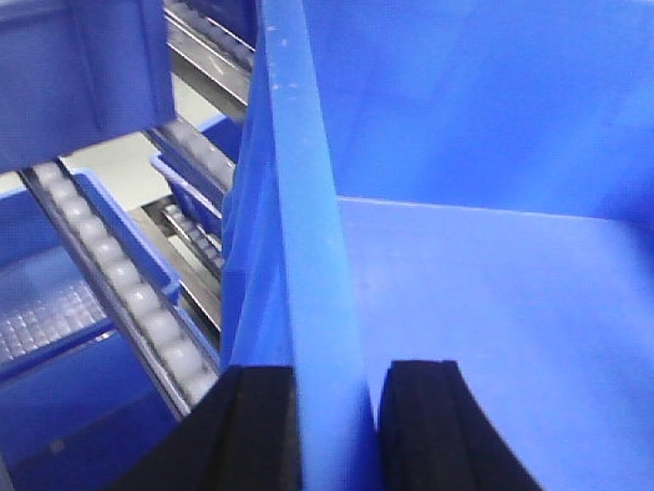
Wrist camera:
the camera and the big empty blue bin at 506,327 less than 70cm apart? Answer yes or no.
Yes.
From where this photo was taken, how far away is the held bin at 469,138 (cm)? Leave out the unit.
35.8
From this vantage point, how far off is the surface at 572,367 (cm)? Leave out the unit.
34.8
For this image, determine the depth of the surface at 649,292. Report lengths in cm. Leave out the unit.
41.1
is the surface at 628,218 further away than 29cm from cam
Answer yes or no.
Yes.
